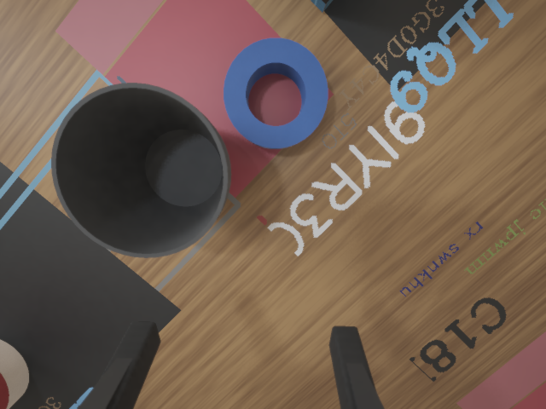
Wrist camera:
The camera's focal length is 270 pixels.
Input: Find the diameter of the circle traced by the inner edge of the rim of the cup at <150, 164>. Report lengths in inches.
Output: 2.6
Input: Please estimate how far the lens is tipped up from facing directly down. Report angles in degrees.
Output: 10
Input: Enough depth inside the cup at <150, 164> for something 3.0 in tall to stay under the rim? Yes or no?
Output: no
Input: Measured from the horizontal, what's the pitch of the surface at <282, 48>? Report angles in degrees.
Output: 0
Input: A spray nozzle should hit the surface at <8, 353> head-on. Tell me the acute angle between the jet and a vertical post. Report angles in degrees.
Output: 90
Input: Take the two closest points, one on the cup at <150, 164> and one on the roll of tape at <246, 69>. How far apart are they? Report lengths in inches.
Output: 0.4
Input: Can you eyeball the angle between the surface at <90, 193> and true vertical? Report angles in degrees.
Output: 5
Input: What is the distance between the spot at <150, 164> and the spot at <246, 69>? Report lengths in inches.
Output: 3.0
